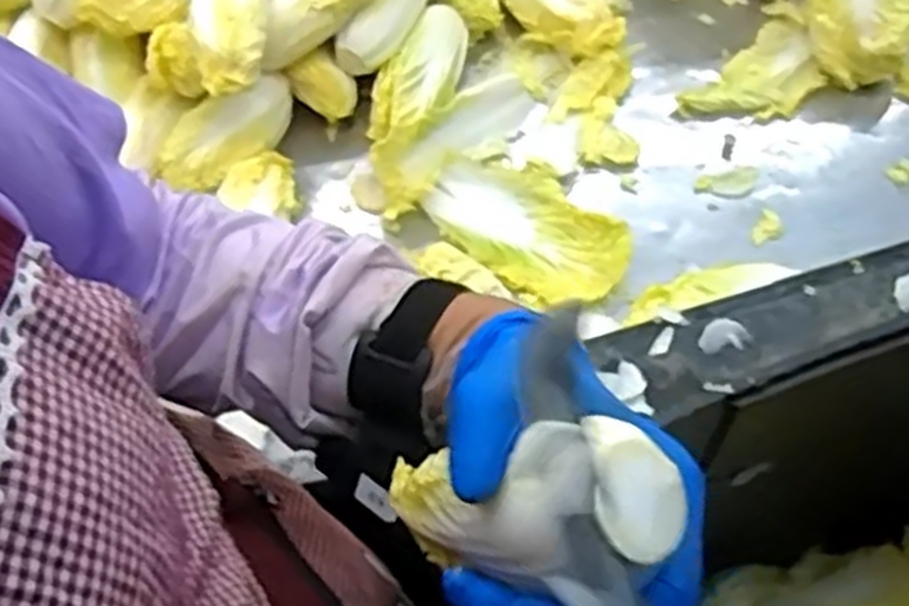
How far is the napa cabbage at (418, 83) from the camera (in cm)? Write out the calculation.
Edge pixels: (464, 22), (372, 142)
Physical span: about 12.4 cm
Apparent span = sqrt((464 - 372)^2 + (142 - 22)^2) = 151 px
Focal length: about 970 px
Depth = focal length * physical span / apparent span = 970 * 12.4 / 151 = 79.7 cm
